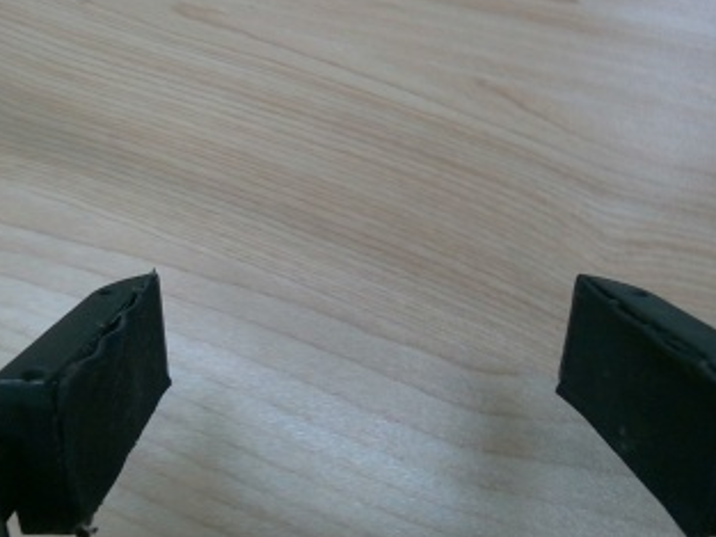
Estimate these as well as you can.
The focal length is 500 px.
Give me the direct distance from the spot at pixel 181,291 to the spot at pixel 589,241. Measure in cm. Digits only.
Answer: 11.3
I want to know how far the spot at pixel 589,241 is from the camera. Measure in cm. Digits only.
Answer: 14.3
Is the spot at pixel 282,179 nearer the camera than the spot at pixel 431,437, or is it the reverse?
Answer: spot at pixel 431,437
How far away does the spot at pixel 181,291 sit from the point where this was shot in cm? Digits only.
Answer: 12.8
